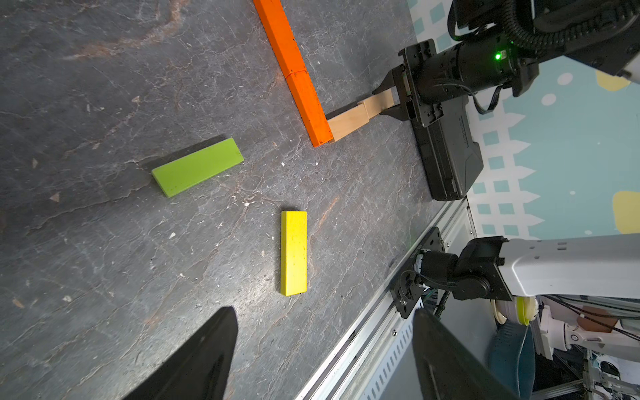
- I need the offset from my fingertips to the green block @ [181, 174] along my own left/right, up/down and forward/back axes.
- 12.3 cm left, 1.5 cm up, 11.9 cm forward
- How far does the yellow block @ [294, 218] sit to either side of the jaws?
- 3.2 cm left
- Estimate depth: the yellow block @ [294, 218].
- 26.0 cm
